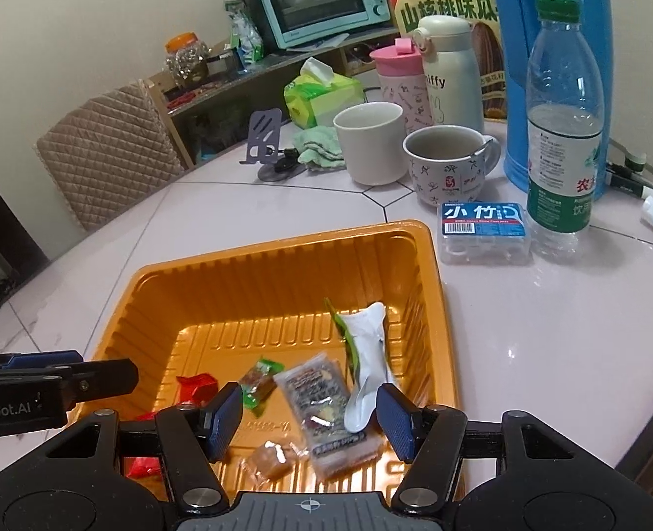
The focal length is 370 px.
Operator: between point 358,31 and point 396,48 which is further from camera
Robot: point 358,31
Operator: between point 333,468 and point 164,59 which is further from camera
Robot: point 164,59
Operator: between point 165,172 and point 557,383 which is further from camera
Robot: point 165,172
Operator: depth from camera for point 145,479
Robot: ~21.6 cm
